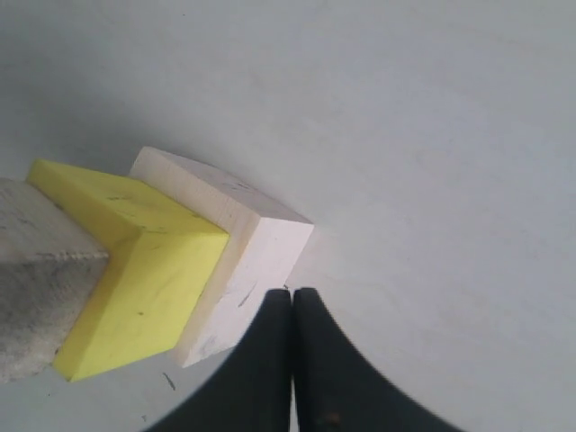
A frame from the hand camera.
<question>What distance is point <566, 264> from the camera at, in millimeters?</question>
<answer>approximately 224 millimeters</answer>
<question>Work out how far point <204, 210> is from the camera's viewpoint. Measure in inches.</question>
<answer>approximately 8.4 inches</answer>
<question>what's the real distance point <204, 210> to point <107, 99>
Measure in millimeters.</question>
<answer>approximately 187 millimeters</answer>
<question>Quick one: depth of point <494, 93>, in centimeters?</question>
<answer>approximately 24.4 centimeters</answer>
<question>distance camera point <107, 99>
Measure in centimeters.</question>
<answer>approximately 34.8 centimeters</answer>
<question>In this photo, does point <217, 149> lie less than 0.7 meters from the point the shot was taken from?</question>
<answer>yes</answer>
